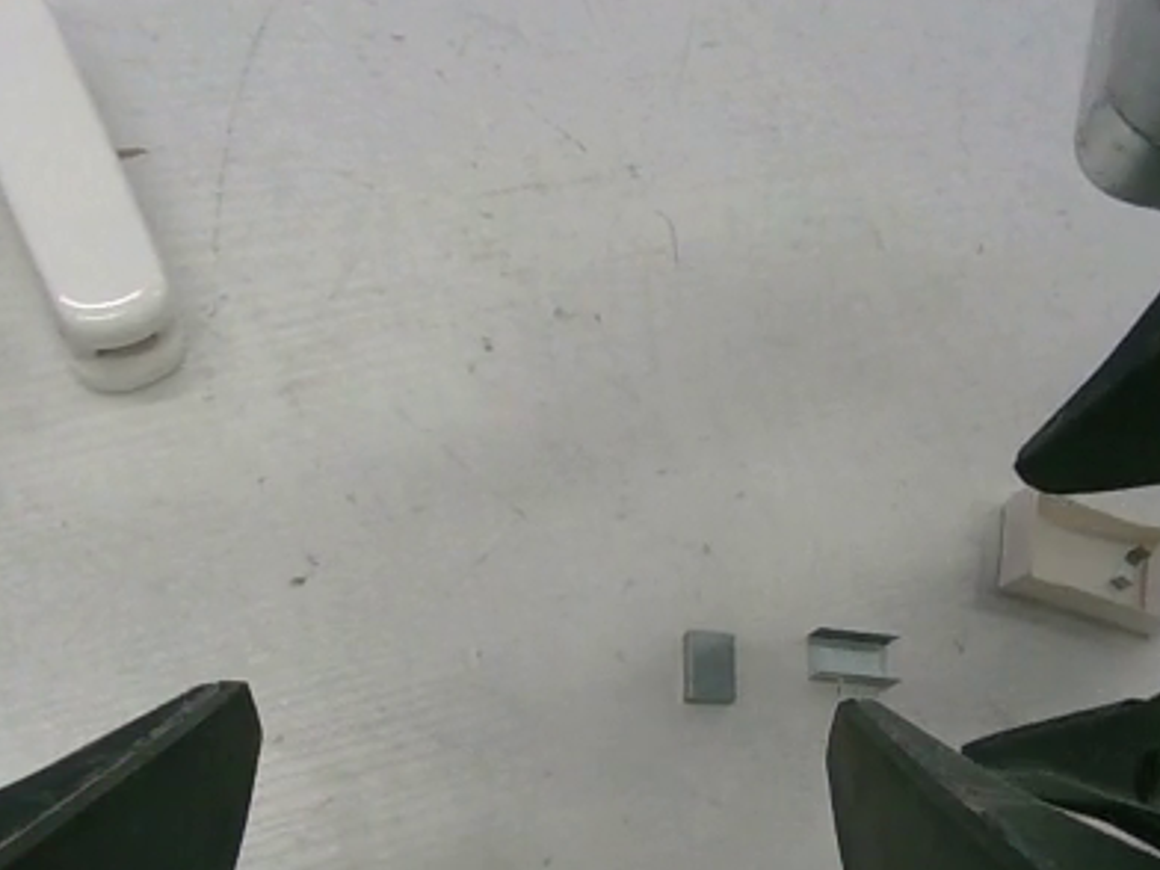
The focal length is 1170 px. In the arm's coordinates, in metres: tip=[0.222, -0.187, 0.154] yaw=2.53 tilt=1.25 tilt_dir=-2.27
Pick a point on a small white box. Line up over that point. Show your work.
Small white box: pixel (1099, 566)
Where the gripper would land: (424, 857)
Offset right in the picture ≈ 0.195 m
Offset up in the picture ≈ 0.091 m
Picture right, in the arm's axes = (cos(yaw), sin(yaw)) = (cos(2.53), sin(2.53)) = (-0.819, 0.574)
Picture up, in the arm's axes = (-sin(yaw), cos(yaw)) = (-0.574, -0.819)
Move = offset right × picture right + offset up × picture up = 0.195 × (-0.819, 0.574) + 0.091 × (-0.574, -0.819) = (-0.212, 0.037) m
Target = tip + move = (0.222, -0.187) + (-0.212, 0.037) = (0.010, -0.150) m
Length of the move = √((-0.212)² + 0.037²) = 0.215 m
Already lined up (within 0.02 m)? 0.215 ≥ 0.02, so no
